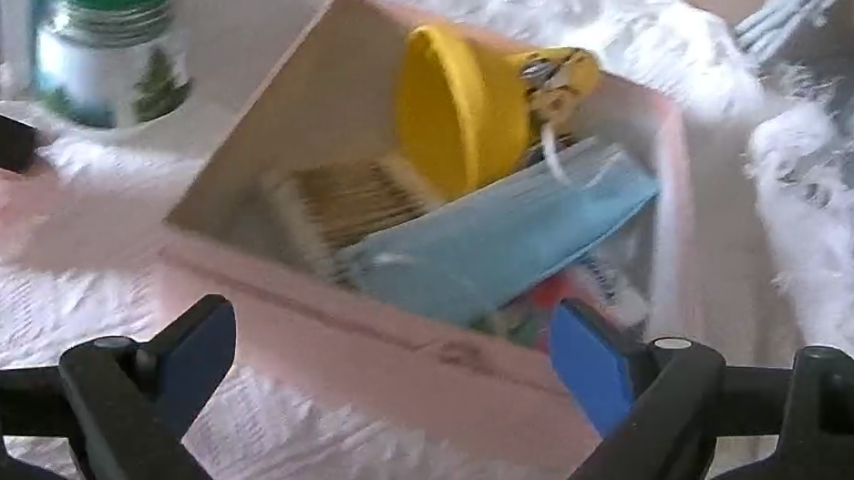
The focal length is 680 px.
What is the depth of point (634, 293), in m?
0.290
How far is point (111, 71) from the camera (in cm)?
29.8
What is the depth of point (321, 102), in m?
0.352
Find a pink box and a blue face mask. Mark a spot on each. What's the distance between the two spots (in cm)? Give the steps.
Pink box: at (484, 393), depth ≈ 22.1 cm
Blue face mask: at (459, 262), depth ≈ 26.4 cm
Gap in the image plane ≈ 3.9 cm
Depth gap = 26.4 − 22.1 = 4.3 cm
Distance = √(gap in the image plane² + depth gap²) = √(3.9² + 4.3²) = 5.8 cm
